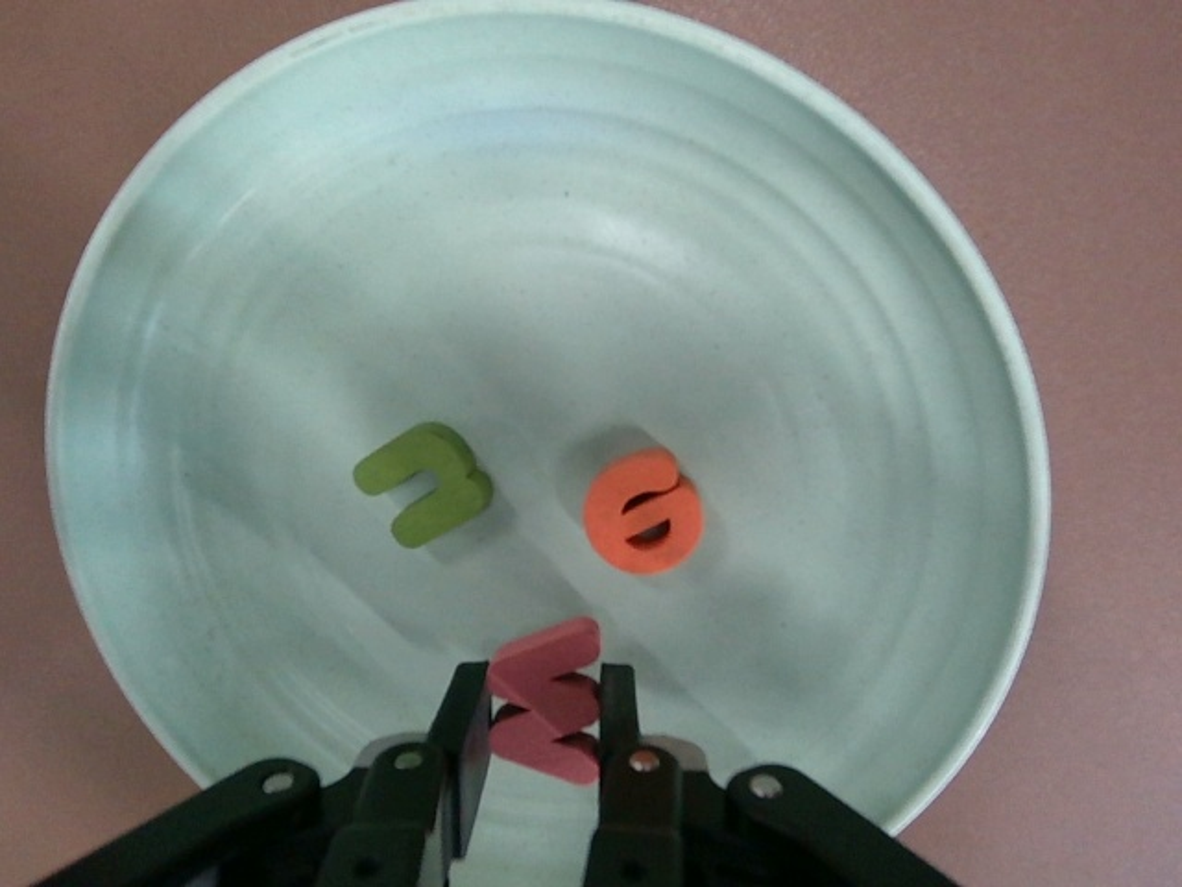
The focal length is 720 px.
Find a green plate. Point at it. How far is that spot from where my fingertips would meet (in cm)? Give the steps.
Where the fingertips would meet: pixel (548, 706), depth ≈ 16.4 cm
Green plate: pixel (887, 278), depth ≈ 13.2 cm
Ahead = object depth - fingertip depth = 13.2 - 16.4 = -3.2 cm
Right of the fingertips ≈ 6.5 cm
Down from the fingertips ≈ -9.1 cm
Distance = sqrt(ahead^2 + right^2 + down^2) = sqrt((-3.2)^2 + 6.5^2 + (-9.1)^2) = 11.6 cm
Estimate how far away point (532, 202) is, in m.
0.14
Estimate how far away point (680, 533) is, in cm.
15.2
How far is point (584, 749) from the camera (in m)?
0.15
